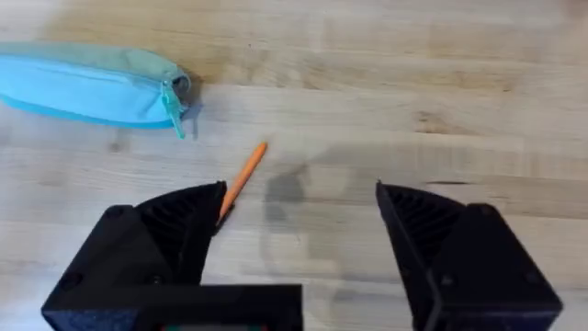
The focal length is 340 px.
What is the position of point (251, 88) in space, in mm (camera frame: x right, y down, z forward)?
(-57, -88, 410)

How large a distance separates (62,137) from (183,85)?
0.564 feet

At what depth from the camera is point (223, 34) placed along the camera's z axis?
0.414m

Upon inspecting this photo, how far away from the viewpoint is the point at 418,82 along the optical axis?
0.406 m

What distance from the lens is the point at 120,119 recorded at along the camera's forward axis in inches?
15.08

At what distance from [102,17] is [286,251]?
1.210 ft

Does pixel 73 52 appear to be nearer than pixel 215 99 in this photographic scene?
Yes

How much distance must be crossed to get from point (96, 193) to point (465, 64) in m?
0.472

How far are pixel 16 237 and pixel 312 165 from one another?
0.371 metres

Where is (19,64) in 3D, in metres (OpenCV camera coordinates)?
(-0.267, -0.092, 0.322)

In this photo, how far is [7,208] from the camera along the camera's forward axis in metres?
0.410

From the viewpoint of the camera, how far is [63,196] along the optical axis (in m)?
0.409

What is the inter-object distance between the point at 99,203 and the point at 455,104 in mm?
446

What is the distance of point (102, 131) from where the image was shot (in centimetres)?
41.2

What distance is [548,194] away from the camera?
0.395m

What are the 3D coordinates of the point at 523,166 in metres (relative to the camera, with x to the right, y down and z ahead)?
(0.267, 0.008, 0.398)

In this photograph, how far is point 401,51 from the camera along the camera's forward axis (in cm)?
40.8

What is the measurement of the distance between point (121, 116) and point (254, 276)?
0.784 ft

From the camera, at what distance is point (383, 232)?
1.308ft

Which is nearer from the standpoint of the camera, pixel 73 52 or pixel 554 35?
pixel 73 52
